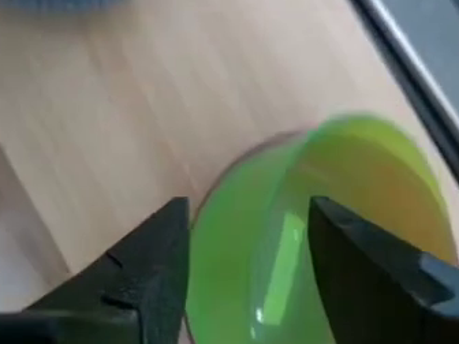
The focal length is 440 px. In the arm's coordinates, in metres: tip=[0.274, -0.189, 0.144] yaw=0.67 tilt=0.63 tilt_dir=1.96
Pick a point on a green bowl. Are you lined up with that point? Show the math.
Green bowl: pixel (242, 253)
Going straight down, the gripper lands at: (221, 234)
Offset right in the image ≈ 0.008 m
Offset up in the image ≈ -0.006 m
Image right, in the arm's axes = (cos(yaw), sin(yaw)) = (cos(0.67), sin(0.67)) = (0.784, 0.621)
Image up, in the arm's axes = (-sin(yaw), cos(yaw)) = (-0.621, 0.784)
Move = offset right × image right + offset up × image up = 0.008 × (0.784, 0.621) + (-0.006) × (-0.621, 0.784) = (0.010, 0.000) m
Target = tip + move = (0.274, -0.189) + (0.010, 0.000) = (0.284, -0.189) m
Length of the move = √(0.010² + 0.000²) = 0.010 m
Lined up (within 0.02 m)? 0.010 < 0.02, so yes
